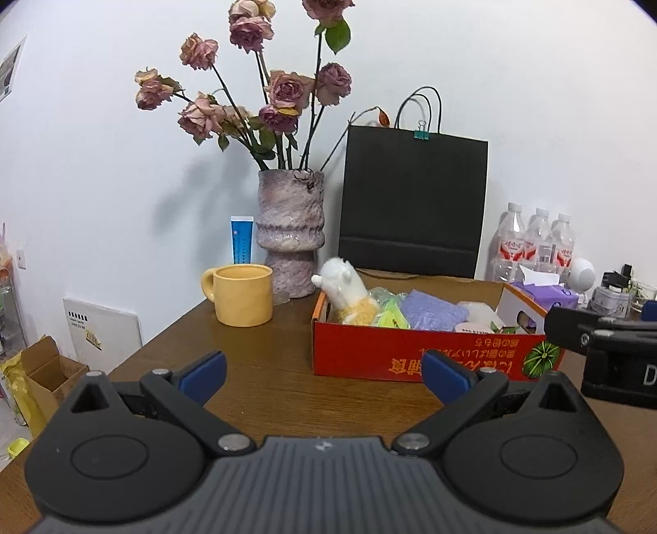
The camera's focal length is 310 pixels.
Taking depth into account, what's the distance between the red cardboard box @ (390, 353) and the purple cloth @ (433, 314)?
1) 10 cm 2) 15 cm
1) 10 cm
Say which is more distant from the camera: the spot at (484, 440) or the yellow mug @ (242, 294).
1) the spot at (484, 440) 2) the yellow mug @ (242, 294)
2) the yellow mug @ (242, 294)
How far back from the lens is the red cardboard box @ (390, 353)?
1) 17 cm 2) 32 cm
2) 32 cm
So how far away from us is the spot at (243, 120) in this picture?
1) 75 cm 2) 49 cm
2) 49 cm
Compare the depth of the purple cloth @ (433, 314) and the spot at (97, 292). Which is farther?
1) the purple cloth @ (433, 314) 2) the spot at (97, 292)
2) the spot at (97, 292)
How much distance separates the camera from the white plush alpaca @ (344, 288)?
1) 39 cm 2) 72 cm
1) 39 cm
